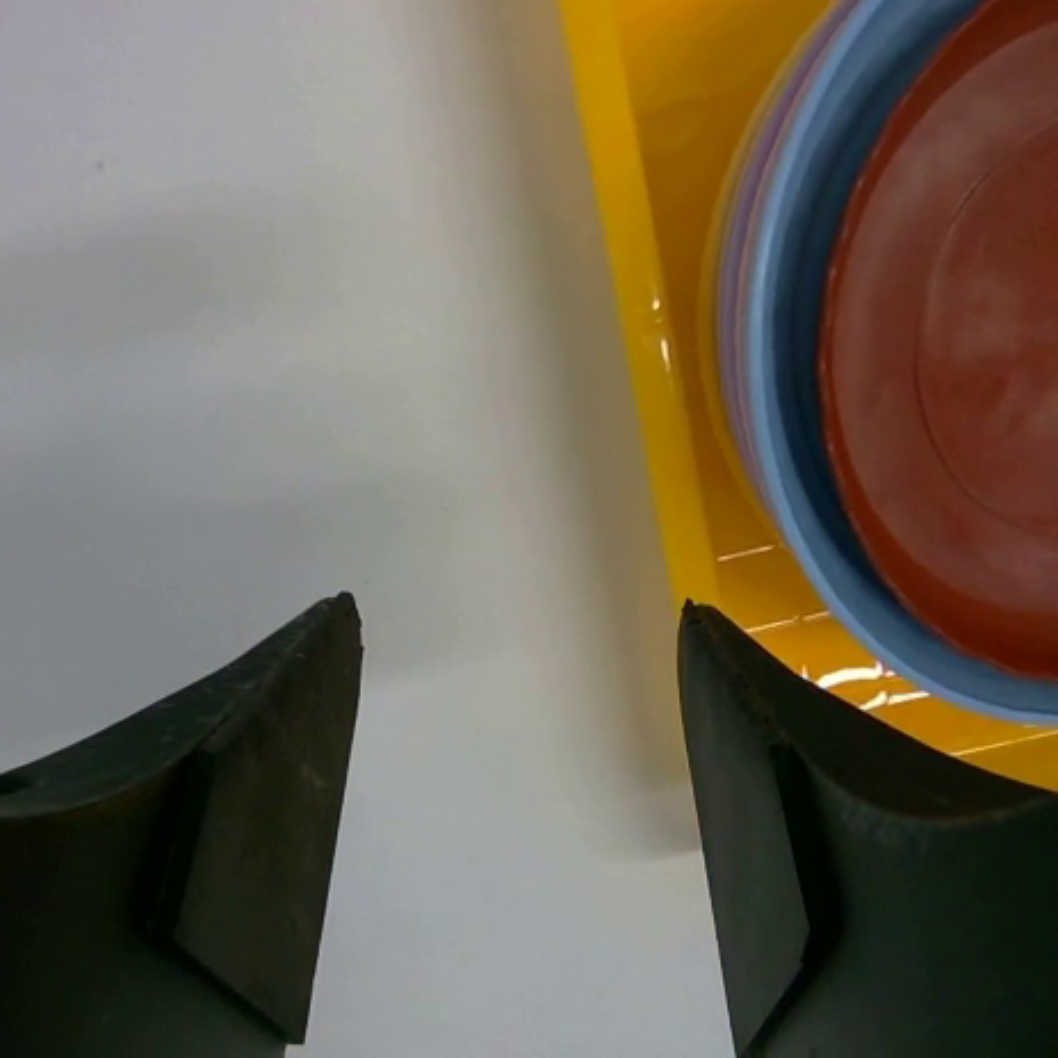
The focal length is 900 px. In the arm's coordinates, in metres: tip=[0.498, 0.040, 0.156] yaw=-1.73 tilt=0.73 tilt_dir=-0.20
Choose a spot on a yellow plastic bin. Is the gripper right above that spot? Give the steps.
Yellow plastic bin: at (676, 49)
Where the gripper would land: (529, 508)
Error right in the picture ≈ 0.044 m
Error up in the picture ≈ 0.135 m
Picture right, in the arm's axes = (cos(yaw), sin(yaw)) = (cos(-1.73), sin(-1.73)) = (-0.159, -0.987)
Picture up, in the arm's axes = (-sin(yaw), cos(yaw)) = (0.987, -0.159)
Move = error right × picture right + error up × picture up = 0.044 × (-0.159, -0.987) + 0.135 × (0.987, -0.159) = (0.126, -0.065) m
Goal = tip + move = (0.498, 0.040) + (0.126, -0.065) = (0.624, -0.025) m
Length of the move = √(0.126² + (-0.065)²) = 0.142 m
Lined up (within 0.02 m)? 0.142 ≥ 0.02, so no
